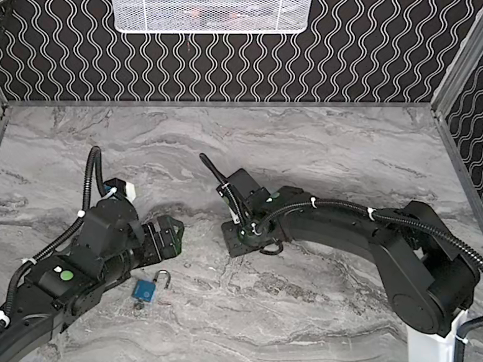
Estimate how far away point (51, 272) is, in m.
0.582
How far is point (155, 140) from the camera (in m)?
1.155
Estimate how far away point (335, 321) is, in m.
0.875
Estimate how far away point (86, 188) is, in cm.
60.7
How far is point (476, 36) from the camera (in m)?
1.063
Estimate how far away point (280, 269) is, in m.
0.937
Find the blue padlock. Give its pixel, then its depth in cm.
(144, 290), 90.2 cm
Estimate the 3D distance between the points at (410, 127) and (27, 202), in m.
0.952
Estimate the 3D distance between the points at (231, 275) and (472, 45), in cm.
77.2
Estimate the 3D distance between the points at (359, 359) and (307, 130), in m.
0.547
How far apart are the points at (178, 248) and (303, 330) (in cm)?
32.1
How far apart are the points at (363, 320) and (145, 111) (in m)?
0.701
